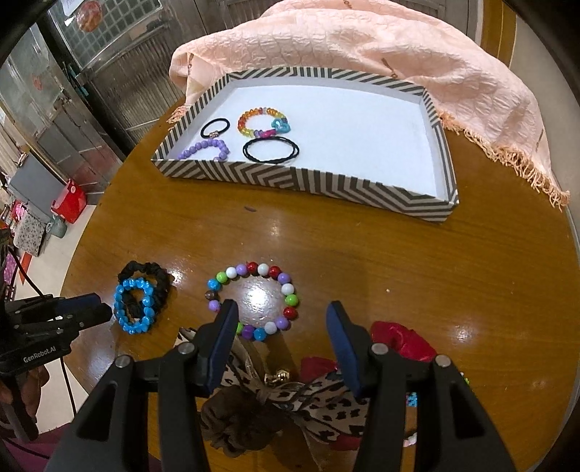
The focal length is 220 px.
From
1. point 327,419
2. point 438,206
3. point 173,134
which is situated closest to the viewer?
point 327,419

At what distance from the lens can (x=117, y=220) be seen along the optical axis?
25.0cm

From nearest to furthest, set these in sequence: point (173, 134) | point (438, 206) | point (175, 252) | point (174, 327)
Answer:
1. point (438, 206)
2. point (174, 327)
3. point (175, 252)
4. point (173, 134)

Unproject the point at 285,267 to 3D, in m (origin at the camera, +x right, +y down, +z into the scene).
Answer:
(0.004, 0.016, 0.181)

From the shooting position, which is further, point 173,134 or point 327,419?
point 173,134

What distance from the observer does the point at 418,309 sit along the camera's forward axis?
0.485ft

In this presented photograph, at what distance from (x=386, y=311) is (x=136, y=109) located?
125.7 centimetres

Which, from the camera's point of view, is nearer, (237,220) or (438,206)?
(438,206)

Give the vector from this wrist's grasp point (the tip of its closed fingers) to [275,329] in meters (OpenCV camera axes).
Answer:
(-0.005, 0.023, 0.027)

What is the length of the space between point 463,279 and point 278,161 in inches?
8.53

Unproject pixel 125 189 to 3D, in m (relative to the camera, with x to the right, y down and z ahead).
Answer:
(-0.240, -0.091, 0.276)

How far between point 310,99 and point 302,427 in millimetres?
371

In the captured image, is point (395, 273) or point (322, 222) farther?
point (322, 222)

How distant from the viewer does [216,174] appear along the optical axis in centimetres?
21.8

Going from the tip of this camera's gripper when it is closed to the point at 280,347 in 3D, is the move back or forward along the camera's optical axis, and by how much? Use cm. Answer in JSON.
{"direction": "forward", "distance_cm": 2.7}

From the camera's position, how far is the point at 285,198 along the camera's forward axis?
0.210 metres

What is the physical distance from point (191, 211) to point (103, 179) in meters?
1.964

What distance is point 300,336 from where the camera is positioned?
157 mm

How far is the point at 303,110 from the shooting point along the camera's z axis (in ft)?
0.855

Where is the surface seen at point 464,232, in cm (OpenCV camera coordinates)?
(18.2, -1.6, 16.3)

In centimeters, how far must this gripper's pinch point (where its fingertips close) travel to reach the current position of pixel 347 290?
6.2

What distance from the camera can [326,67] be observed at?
0.273 meters

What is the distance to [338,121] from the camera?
0.241m

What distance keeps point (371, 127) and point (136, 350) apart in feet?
1.192

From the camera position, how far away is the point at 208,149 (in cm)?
25.9

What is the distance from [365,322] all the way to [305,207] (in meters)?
0.113

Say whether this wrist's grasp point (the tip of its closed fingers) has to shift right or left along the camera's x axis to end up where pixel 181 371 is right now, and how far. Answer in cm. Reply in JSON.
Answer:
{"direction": "left", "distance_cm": 3.5}
